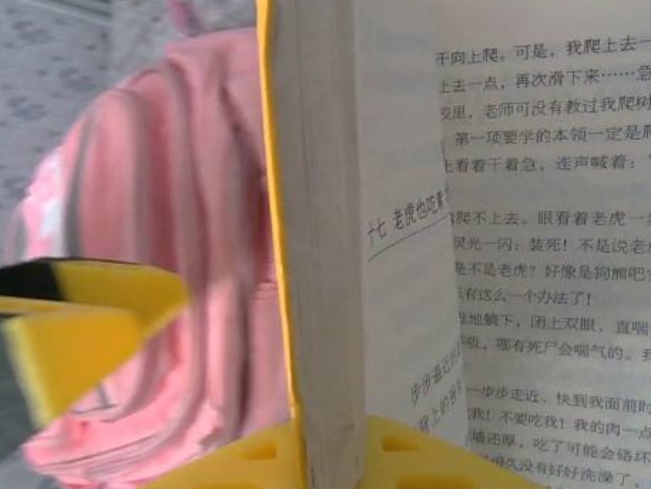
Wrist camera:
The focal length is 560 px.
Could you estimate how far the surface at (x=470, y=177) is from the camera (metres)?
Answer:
Approximately 0.194m.
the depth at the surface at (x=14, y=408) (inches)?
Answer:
Its depth is about 6.5in.
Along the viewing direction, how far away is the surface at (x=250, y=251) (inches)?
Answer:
It's about 12.0in away.
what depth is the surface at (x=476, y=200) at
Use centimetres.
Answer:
Around 19.3cm.
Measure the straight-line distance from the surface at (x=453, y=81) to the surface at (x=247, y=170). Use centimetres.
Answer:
roughly 15.4cm
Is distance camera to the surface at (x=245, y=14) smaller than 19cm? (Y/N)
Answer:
N
